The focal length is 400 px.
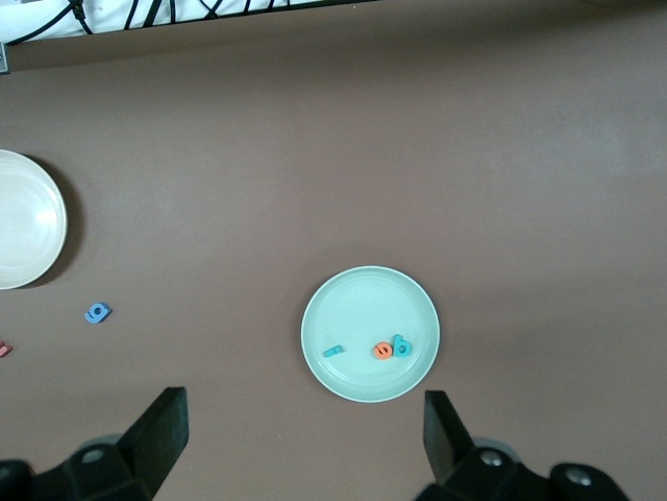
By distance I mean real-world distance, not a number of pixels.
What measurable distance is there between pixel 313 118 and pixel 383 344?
347 millimetres

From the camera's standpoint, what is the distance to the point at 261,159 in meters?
0.59

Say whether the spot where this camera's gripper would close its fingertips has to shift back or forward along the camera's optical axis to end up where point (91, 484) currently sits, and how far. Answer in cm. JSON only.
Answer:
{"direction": "back", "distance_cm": 6.8}

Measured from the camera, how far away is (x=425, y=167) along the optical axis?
59.0 centimetres

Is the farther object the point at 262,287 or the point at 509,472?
the point at 262,287

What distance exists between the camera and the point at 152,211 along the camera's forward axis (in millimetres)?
595

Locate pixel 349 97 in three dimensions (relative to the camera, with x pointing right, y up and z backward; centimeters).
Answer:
(2.0, 22.5, -58.6)

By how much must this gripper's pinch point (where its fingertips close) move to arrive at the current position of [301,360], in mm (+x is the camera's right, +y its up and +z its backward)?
(-41, -103, -441)

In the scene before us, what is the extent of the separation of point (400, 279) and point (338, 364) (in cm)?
15.8

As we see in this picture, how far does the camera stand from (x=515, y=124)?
58.7cm

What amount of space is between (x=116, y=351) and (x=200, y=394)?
143 mm

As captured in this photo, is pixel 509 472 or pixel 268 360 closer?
pixel 509 472

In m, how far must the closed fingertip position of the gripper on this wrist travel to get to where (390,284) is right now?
0.44

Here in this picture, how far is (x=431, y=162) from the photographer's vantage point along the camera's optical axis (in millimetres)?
590

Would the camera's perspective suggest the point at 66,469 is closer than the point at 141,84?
Yes

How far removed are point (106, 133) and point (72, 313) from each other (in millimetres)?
275

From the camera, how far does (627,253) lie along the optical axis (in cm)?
59.5

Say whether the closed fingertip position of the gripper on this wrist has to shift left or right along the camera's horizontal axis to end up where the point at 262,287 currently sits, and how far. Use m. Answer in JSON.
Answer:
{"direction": "left", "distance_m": 0.099}

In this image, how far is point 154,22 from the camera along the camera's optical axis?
58.9 cm

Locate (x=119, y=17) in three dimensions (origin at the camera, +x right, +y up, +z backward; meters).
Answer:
(-0.320, 0.347, -0.590)

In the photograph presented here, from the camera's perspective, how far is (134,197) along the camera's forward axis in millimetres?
594

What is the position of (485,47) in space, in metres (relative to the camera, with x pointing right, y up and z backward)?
(0.217, 0.298, -0.582)

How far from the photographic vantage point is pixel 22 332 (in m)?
0.60

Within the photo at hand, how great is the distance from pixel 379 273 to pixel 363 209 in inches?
3.84

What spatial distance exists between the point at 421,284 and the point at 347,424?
0.24 meters
